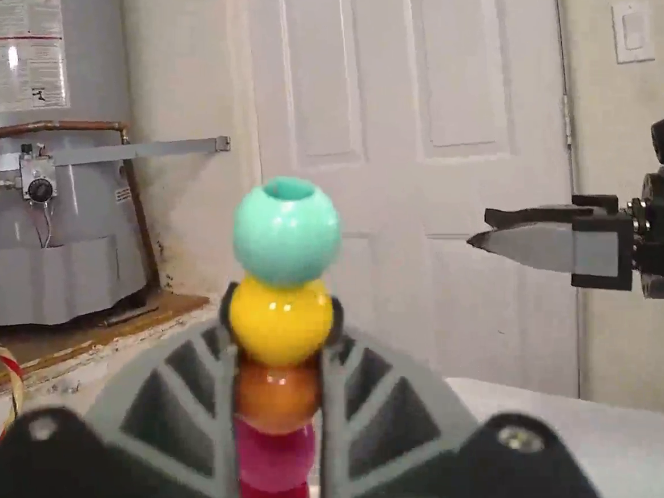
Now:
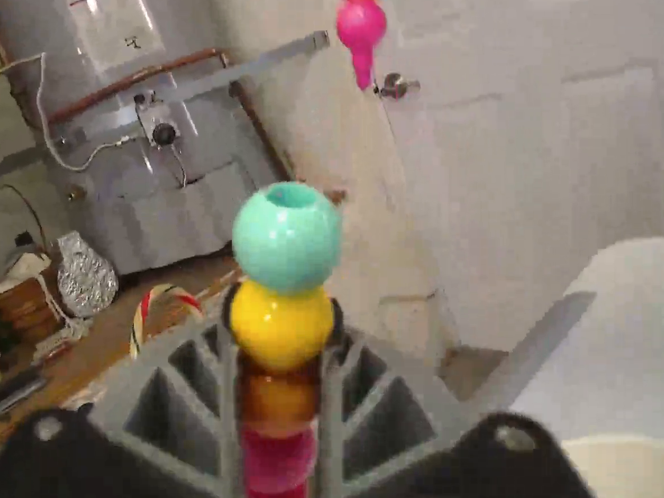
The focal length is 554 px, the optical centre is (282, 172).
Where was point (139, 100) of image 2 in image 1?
[26, 150]
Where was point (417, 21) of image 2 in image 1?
[314, 151]
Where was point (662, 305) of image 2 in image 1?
hidden
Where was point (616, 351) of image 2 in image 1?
hidden
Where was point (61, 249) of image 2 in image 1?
out of view
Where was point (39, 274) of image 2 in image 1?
out of view
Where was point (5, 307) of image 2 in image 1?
out of view
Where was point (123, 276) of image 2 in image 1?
out of view
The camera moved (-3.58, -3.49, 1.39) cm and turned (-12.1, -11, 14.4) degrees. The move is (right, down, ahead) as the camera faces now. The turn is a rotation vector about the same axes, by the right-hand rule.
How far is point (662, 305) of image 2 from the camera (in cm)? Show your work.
In image 1: hidden, so can't triangulate
Estimated depth ≈ 41.9 cm
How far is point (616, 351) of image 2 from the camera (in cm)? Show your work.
In image 1: hidden, so can't triangulate
Estimated depth ≈ 39.1 cm
